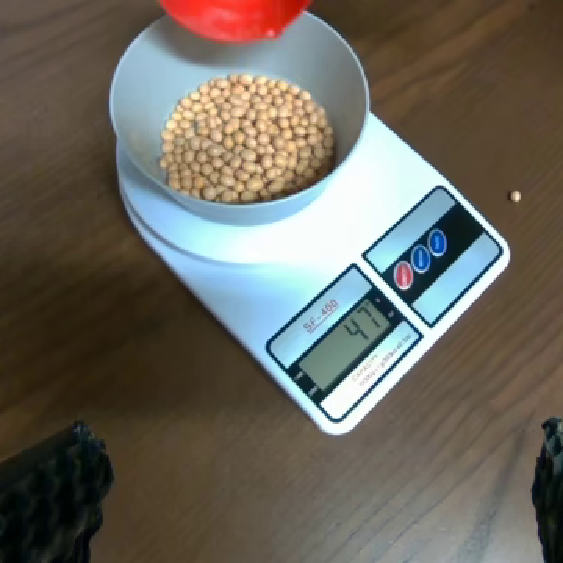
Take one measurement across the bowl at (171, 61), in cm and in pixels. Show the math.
Actual size ≈ 11.7 cm
Opposite edges: (113, 124), (367, 116)
Size in the image = √((367 − 113)² + (124 − 116)²) = 254 px
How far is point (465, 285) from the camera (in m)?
0.29
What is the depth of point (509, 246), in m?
0.32
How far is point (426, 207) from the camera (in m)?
0.30
